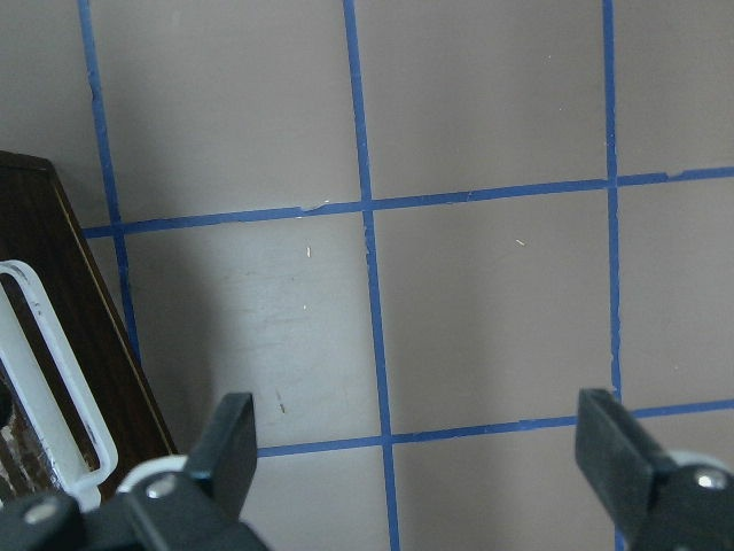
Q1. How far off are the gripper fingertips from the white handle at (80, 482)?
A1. The distance from the fingertips to the white handle at (80, 482) is 322 mm.

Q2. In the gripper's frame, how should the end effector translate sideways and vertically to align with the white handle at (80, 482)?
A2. To center the white handle at (80, 482) on the tool axis, the gripper moves 221 mm to the left and 148 mm down.

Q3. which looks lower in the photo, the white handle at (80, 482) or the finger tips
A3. In the photo, the white handle at (80, 482) appears lower than the finger tips.

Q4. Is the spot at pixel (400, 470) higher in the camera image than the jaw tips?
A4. No.

